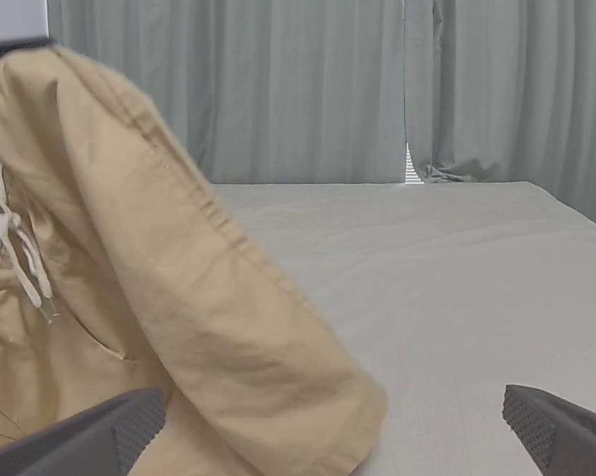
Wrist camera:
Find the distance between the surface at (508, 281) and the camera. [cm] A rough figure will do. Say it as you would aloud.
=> Sixty-seven centimetres.
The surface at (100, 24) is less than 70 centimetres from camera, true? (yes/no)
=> No.
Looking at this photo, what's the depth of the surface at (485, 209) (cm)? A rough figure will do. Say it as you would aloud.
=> One hundred eight centimetres.
